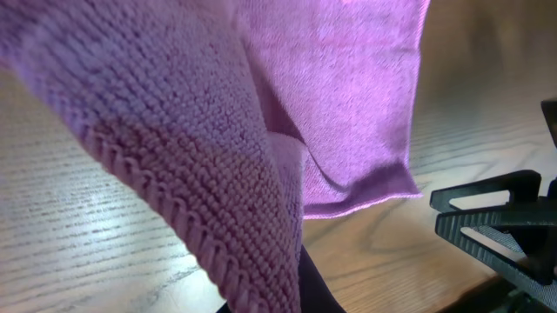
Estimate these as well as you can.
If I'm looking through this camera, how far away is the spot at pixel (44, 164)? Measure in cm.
15.5 centimeters
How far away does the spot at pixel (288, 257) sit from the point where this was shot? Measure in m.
0.075 meters
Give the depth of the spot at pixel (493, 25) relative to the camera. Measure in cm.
27.0 centimeters
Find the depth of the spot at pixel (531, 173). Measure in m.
0.219 meters
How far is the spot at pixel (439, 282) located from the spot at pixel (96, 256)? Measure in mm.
382 millimeters
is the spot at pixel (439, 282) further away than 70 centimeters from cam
no
